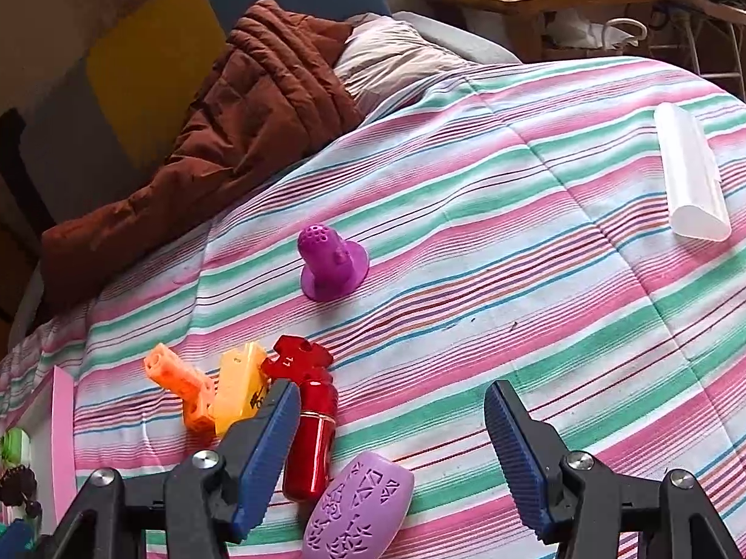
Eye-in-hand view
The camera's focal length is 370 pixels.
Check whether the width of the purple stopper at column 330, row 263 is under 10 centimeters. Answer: yep
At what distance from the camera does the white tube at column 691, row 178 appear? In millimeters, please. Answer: 196 millimeters
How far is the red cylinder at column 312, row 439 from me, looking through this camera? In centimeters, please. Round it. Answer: 18 centimeters
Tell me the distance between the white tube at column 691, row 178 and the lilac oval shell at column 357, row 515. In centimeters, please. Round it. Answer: 30 centimeters
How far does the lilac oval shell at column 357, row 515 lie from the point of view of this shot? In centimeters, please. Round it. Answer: 15 centimeters
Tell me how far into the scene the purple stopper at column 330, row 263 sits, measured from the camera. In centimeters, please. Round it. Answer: 26 centimeters
